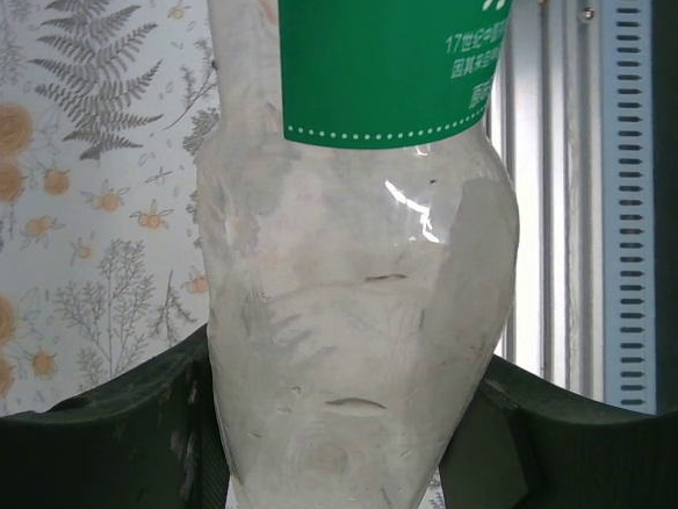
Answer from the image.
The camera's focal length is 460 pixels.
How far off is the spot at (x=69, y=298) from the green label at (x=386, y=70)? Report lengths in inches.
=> 14.2 inches
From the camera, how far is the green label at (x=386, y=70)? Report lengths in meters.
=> 0.051 meters
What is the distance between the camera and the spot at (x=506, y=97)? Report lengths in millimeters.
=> 361 millimeters
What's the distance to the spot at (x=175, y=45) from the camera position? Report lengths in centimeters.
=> 35.2 centimeters
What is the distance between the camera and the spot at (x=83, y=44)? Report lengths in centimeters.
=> 34.9 centimeters
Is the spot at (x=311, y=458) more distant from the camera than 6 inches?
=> no
